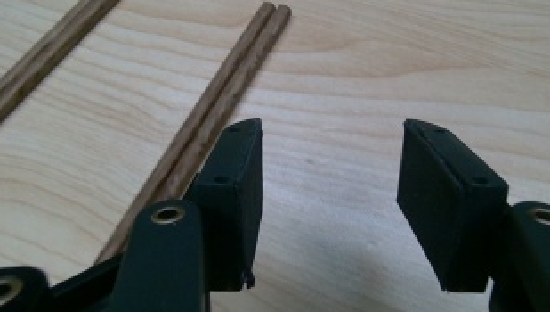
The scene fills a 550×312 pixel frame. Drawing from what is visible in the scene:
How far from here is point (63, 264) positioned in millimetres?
135

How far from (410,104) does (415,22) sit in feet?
0.168

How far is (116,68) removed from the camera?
18.0 cm

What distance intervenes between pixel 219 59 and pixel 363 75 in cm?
6.6

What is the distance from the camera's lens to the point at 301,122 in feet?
0.514

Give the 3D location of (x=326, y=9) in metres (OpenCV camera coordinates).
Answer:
(0.026, -0.074, 0.190)

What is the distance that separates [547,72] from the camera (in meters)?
0.160

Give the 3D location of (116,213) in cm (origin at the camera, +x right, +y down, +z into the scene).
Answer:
(-5.6, 2.0, 14.3)

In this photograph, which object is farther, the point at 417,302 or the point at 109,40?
the point at 109,40

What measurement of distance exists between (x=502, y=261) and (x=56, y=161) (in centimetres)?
15.5

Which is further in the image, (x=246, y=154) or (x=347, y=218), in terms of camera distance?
(x=347, y=218)

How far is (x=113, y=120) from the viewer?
16.5 centimetres

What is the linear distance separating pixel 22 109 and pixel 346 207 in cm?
14.4

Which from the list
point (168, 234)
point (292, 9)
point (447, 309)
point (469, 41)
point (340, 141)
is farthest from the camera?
point (292, 9)

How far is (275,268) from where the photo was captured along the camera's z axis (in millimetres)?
129

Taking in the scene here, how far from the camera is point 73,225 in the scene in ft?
0.467

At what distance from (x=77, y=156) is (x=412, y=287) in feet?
0.436

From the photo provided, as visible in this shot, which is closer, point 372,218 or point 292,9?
point 372,218

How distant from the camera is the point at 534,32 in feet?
0.564

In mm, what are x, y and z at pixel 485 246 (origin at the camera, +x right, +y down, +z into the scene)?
(39, 17, 71)

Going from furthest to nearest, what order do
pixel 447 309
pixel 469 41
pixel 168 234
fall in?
1. pixel 469 41
2. pixel 447 309
3. pixel 168 234

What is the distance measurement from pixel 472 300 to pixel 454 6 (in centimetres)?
14.0

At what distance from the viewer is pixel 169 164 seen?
0.492ft
